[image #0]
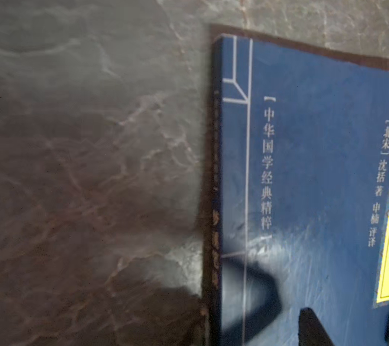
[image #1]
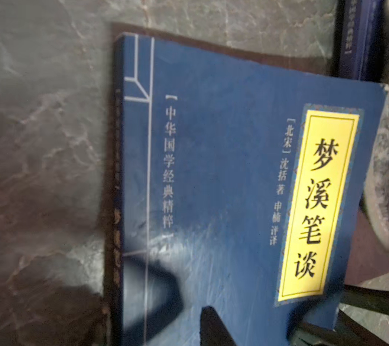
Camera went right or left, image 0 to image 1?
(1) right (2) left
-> (1)
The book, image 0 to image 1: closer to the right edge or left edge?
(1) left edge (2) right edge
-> (1)
